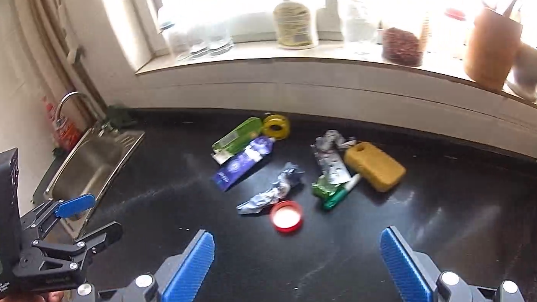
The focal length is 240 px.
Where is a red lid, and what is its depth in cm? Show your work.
Location: (287, 213)
Endpoints: (271, 221), (302, 211)
Apparent size = √((302 − 271)² + (221 − 211)²) = 33 px
Real size ≈ 5.3 cm
Distance = focal length × real size / apparent size = 240 × 5.3 / 33 = 38.5 cm
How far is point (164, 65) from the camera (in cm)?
49.2
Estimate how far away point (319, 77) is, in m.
0.406
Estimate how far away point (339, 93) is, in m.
0.419
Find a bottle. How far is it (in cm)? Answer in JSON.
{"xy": [293, 20], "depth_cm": 35.6}
